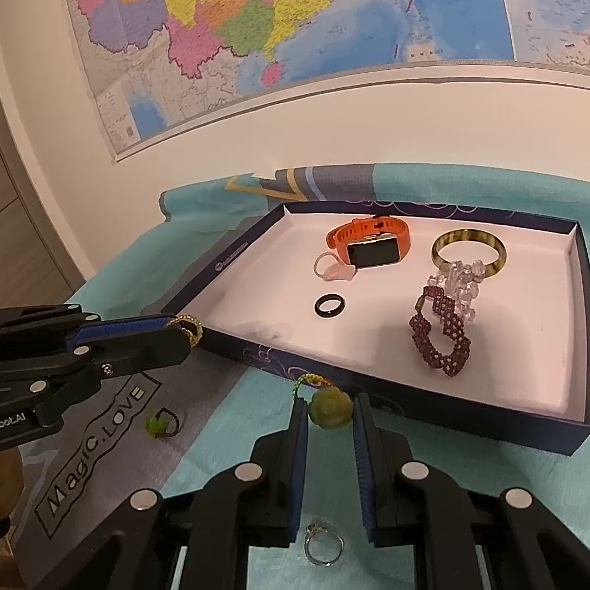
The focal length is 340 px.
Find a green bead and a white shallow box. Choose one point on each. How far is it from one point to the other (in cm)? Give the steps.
Green bead: at (330, 409), depth ~ 12.4 cm
White shallow box: at (527, 382), depth ~ 16.7 cm
Gap across the image ~ 11.2 cm
Depth gap = 16.7 - 12.4 = 4.3 cm
Distance = sqrt(gap across the image**2 + depth gap**2) = sqrt(11.2**2 + 4.3**2) = 12.0 cm
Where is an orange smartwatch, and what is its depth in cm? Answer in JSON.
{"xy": [379, 239], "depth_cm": 26.2}
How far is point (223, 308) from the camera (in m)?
0.288
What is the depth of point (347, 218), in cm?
32.7
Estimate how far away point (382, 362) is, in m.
0.205
